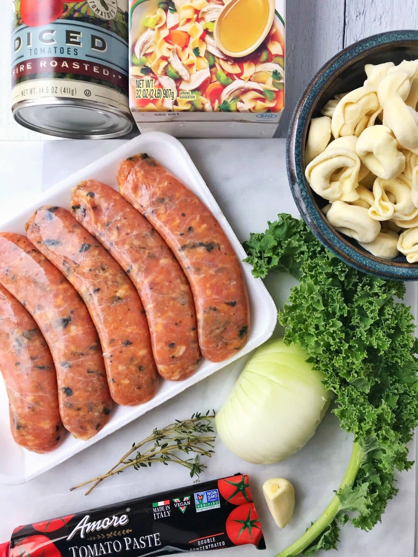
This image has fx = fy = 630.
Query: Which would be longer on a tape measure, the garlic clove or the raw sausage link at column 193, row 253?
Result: The bigger one is the raw sausage link.
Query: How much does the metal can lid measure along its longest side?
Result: close to 7.4 cm
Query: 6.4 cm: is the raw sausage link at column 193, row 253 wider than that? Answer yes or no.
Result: no
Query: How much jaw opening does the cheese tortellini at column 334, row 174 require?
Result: Roughly 2.9 cm.
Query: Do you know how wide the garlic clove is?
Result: 1.9 cm wide.
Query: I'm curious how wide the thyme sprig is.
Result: Around 4.0 cm, I'd say.
